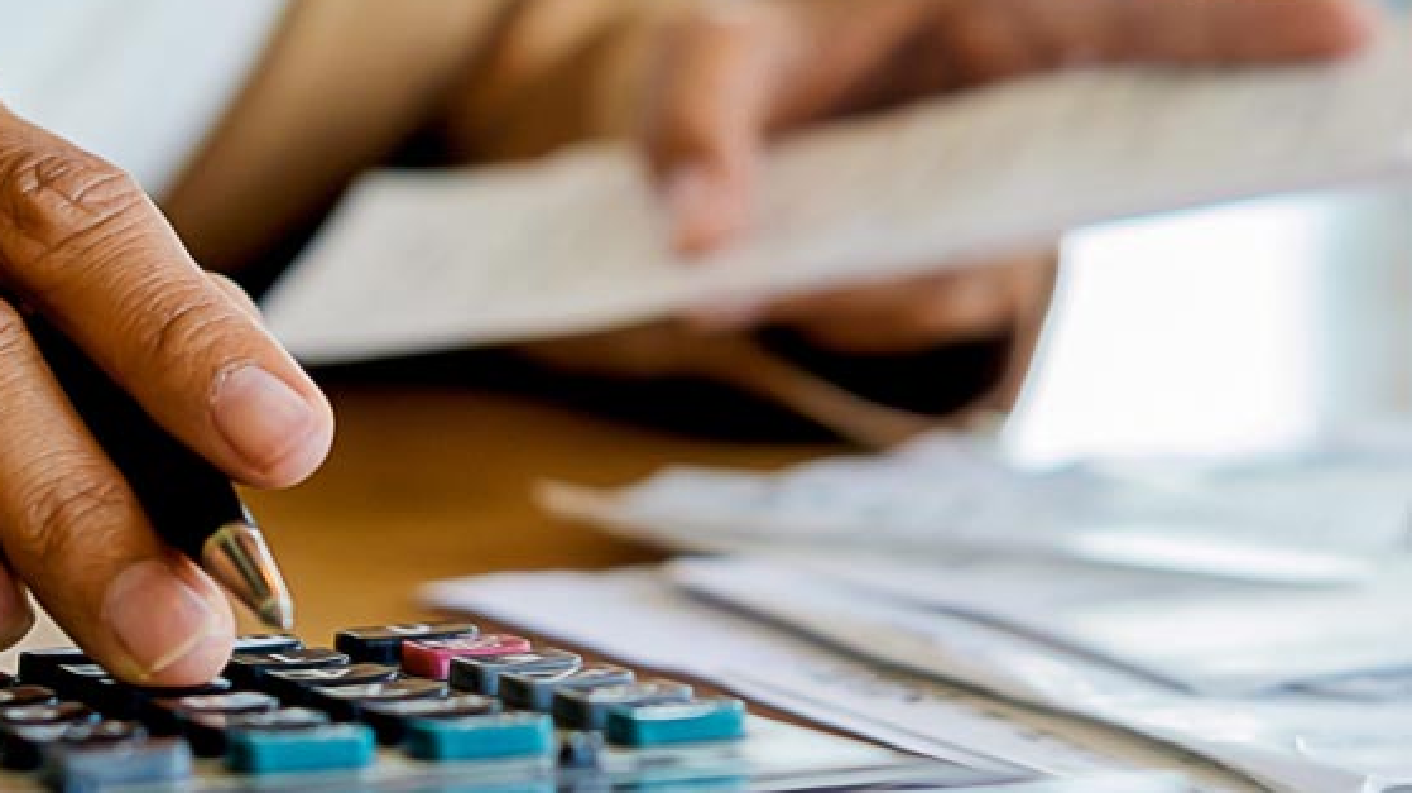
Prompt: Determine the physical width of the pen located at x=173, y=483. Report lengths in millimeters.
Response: 10 mm or so.

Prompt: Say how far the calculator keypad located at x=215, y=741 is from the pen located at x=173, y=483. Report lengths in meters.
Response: 0.060 m

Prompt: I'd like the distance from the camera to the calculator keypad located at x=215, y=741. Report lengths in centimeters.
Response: About 45.8 cm from the camera.

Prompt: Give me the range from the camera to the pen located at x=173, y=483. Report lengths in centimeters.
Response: Somewhere near 51.2 cm.

